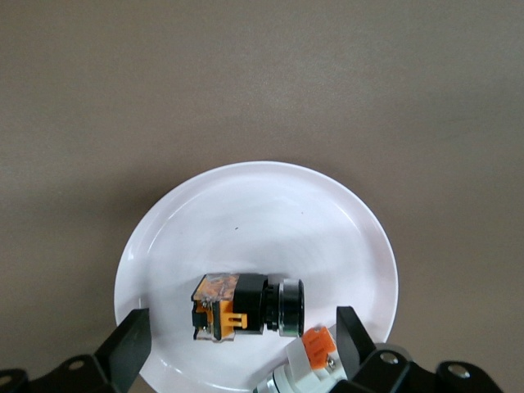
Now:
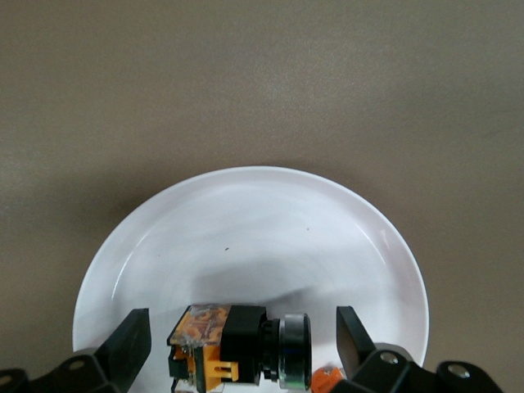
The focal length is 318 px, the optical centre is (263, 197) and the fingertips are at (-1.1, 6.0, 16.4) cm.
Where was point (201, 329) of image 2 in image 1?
[216, 290]
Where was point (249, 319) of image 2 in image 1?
[254, 283]
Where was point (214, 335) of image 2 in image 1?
[228, 293]
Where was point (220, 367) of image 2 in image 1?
[233, 317]
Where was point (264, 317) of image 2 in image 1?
[267, 282]
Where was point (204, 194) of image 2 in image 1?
[218, 184]
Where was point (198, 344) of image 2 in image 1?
[216, 299]
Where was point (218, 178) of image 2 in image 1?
[229, 170]
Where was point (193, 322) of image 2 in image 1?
[210, 285]
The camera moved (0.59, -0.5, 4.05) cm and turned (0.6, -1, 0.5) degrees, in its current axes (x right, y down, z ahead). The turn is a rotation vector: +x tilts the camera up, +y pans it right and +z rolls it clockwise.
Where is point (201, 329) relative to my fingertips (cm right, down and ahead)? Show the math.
In image 1: (216, 290)
Lens distortion: small
Without the rotation = (216, 290) rotated by (-0.6, 1, -0.5) degrees = (222, 294)
Parallax in y = 294 − 329 = -35 px
Pixels from centre = 294 − 197 = 97 px
Depth = (focal length × move down − pixels from centre × move ahead) / parallax = (318 × (-0.5) − 97 × 4.05) / (-35) = (-159 − 392.85) / (-35) = -551.85 / (-35) = 15.8 cm
Right of the camera = (x − centre x) × depth / focal length = (201 − 263) × 15.8 / 318 = -3.1 cm
Down from the camera = (y − centre y) × depth / focal length = (329 − 197) × 15.8 / 318 = 6.6 cm
Offset = (right, down, depth) − fingertips = (-3.1, 6.6, 15.8) − (-1.1, 6.0, 16.4) = (-2.0, 0.6, -0.6) cm
If I closed now, would that point be between the fingertips? maybe
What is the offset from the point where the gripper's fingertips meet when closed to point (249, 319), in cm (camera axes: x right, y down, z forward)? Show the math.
In image 1: (254, 283)
Lens distortion: small
Without the rotation = (254, 283) rotated by (-0.6, 1, -0.5) degrees = (260, 287)
Parallax in y = 287 − 319 = -32 px
Pixels from centre = 287 − 197 = 90 px
Depth = (focal length × move down − pixels from centre × move ahead) / parallax = (318 × (-0.5) − 90 × 4.05) / (-32) = (-159 − 364.5) / (-32) = -523.5 / (-32) = 16.4 cm
Right of the camera = (x − centre x) × depth / focal length = (249 − 263) × 16.4 / 318 = -0.7 cm
Down from the camera = (y − centre y) × depth / focal length = (319 − 197) × 16.4 / 318 = 6.3 cm
Offset = (right, down, depth) − fingertips = (-0.7, 6.3, 16.4) − (-1.1, 6.0, 16.4) = (0.4, 0.3, 0.0) cm
If I closed now, would that point be between the fingertips? yes
